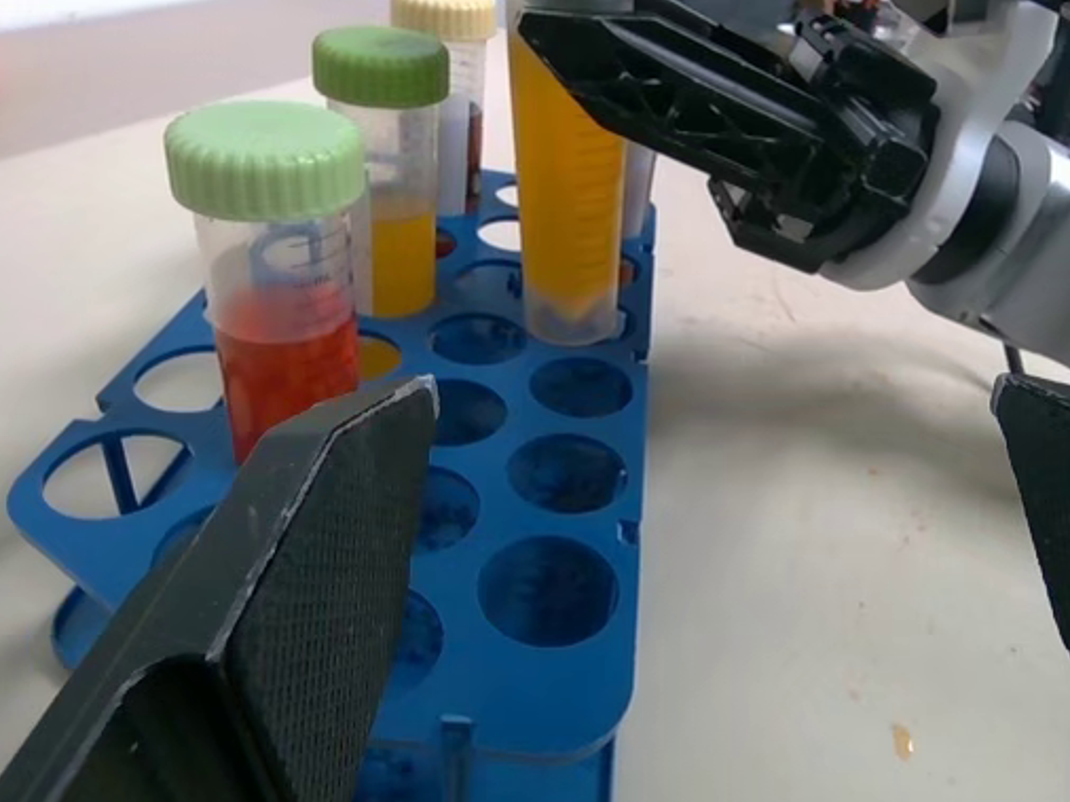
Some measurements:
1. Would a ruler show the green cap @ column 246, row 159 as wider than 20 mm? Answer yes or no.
Yes
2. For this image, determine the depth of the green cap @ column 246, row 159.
151 mm.
